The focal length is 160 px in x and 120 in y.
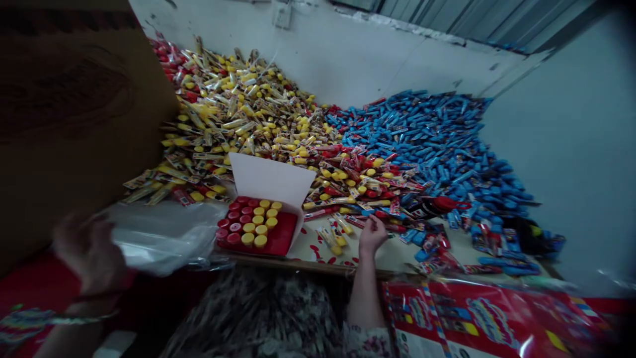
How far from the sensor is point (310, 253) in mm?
443

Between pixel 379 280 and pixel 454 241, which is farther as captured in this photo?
pixel 454 241

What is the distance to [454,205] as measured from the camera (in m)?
0.466

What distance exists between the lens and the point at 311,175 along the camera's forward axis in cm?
29.8

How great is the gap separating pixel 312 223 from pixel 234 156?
0.359m

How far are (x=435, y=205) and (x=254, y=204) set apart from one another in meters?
0.545

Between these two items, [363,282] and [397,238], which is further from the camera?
[397,238]

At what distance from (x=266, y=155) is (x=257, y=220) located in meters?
0.359

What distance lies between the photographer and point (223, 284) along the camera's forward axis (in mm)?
402

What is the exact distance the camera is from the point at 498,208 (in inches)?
26.31

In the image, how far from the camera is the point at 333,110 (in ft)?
3.548

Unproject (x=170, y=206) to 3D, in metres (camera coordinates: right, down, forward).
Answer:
(-0.409, 0.108, 0.453)

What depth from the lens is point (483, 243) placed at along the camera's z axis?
1.911 ft

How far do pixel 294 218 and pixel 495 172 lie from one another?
1.019 metres

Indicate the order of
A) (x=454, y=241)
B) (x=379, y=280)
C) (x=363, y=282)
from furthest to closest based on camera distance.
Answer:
(x=454, y=241) → (x=379, y=280) → (x=363, y=282)

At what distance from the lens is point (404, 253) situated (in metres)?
0.481

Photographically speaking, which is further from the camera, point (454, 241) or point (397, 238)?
point (454, 241)

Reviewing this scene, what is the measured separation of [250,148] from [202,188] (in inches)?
9.89

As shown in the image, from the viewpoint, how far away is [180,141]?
1.717 feet

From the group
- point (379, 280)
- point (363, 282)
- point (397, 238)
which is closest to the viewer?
point (363, 282)

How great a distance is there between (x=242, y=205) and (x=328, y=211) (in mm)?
275

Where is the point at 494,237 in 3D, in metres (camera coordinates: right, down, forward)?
(0.682, 0.287, 0.575)

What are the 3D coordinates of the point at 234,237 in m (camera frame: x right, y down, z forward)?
(-0.170, 0.172, 0.344)
